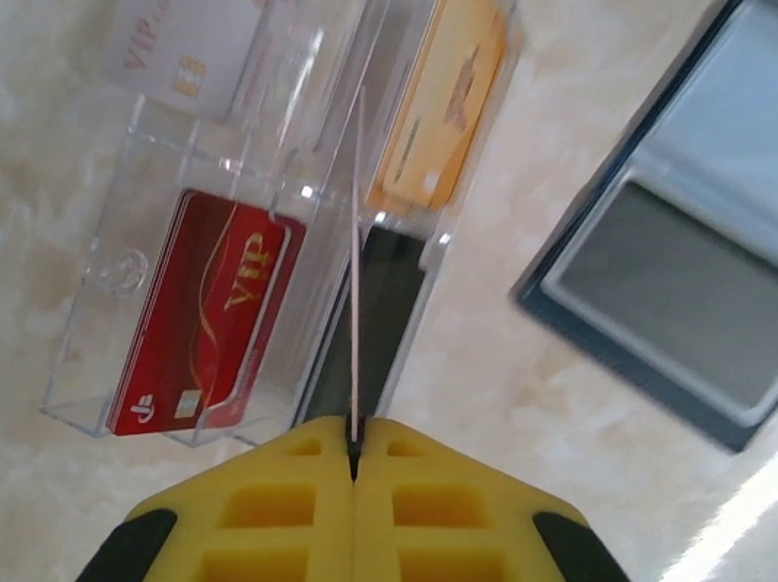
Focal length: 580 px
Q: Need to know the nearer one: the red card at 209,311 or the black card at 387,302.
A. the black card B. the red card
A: B.
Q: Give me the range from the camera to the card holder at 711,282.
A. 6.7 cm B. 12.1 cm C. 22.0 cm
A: C.
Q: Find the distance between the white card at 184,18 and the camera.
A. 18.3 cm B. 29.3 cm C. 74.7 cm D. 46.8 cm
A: A.
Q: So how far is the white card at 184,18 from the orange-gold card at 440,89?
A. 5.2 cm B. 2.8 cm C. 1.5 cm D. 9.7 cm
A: D.
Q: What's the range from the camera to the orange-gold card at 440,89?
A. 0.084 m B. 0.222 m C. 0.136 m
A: B.
